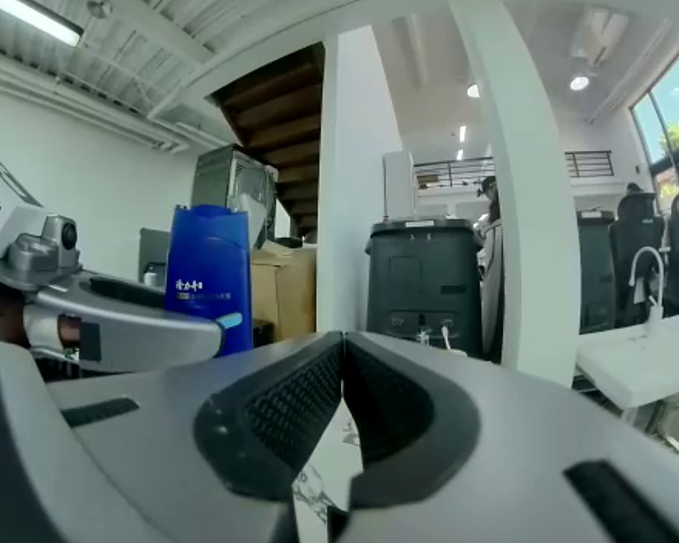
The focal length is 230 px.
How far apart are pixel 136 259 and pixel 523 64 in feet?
12.893

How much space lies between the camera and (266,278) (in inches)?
40.47

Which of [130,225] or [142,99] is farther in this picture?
[130,225]

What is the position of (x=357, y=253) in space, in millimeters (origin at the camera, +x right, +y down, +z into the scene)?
(111, -109, 1453)

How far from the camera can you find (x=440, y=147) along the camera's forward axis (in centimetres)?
518.5

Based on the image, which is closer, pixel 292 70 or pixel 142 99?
pixel 292 70

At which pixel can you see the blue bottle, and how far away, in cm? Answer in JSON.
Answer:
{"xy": [209, 278], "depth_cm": 14.1}

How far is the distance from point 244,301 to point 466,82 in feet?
21.237

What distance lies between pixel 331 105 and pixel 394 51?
13.670 ft

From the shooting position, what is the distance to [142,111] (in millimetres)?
1943

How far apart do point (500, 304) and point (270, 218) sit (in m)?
1.816

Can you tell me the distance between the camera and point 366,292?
1644 millimetres

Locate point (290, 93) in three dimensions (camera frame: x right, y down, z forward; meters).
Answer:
(-0.469, -1.636, 1.747)

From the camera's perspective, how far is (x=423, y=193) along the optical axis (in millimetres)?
5346

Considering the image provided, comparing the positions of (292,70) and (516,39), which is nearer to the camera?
(516,39)

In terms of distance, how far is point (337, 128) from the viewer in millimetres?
1124

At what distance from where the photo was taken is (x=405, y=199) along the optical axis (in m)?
2.064

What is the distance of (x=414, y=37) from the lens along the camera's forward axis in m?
2.894
